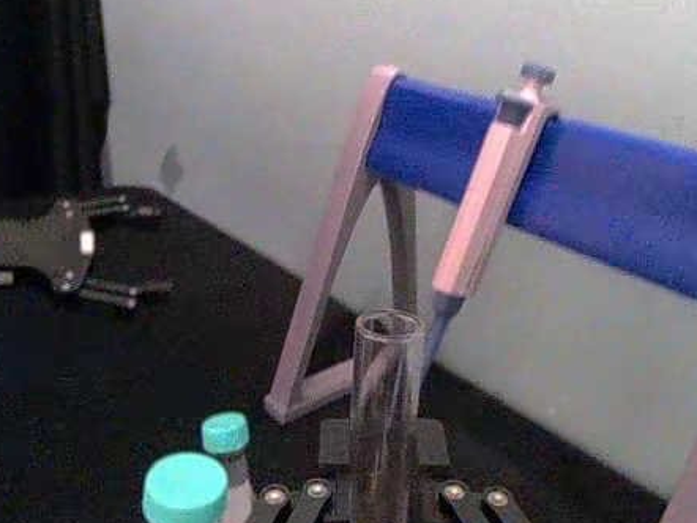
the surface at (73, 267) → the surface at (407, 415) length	34 cm
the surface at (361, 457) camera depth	15 cm
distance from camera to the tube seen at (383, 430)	14 cm
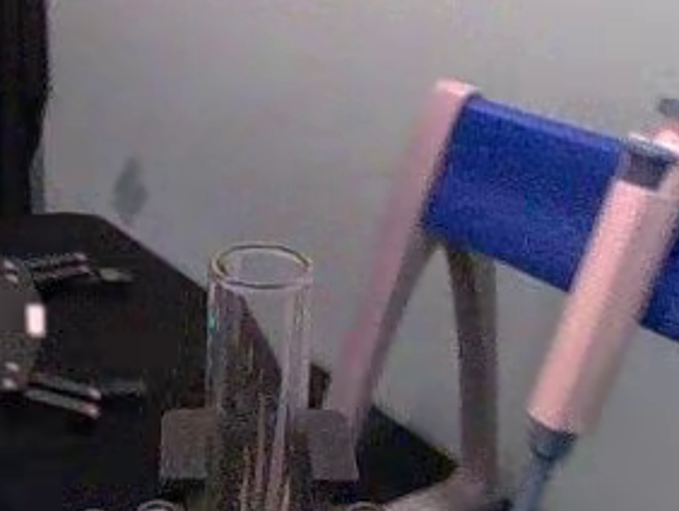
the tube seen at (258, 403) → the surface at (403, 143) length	53 cm
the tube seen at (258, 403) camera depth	15 cm
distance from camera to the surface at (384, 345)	51 cm
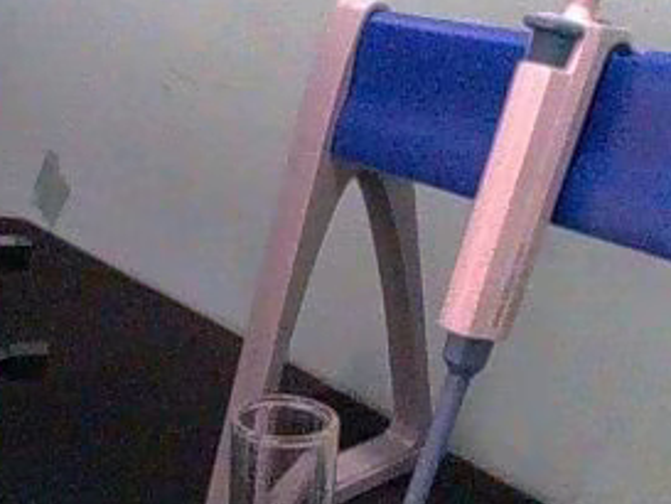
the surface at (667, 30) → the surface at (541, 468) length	25 cm
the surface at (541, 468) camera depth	56 cm
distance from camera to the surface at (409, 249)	52 cm
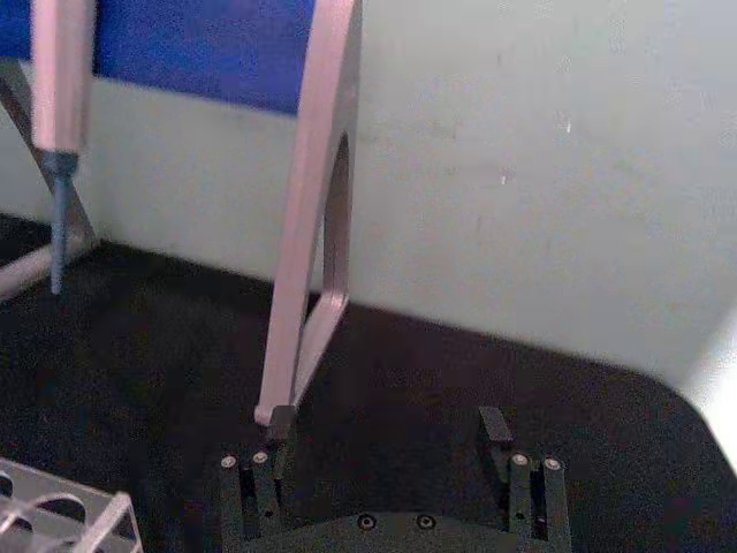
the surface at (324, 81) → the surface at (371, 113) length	14 cm
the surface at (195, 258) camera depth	50 cm
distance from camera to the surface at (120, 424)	31 cm
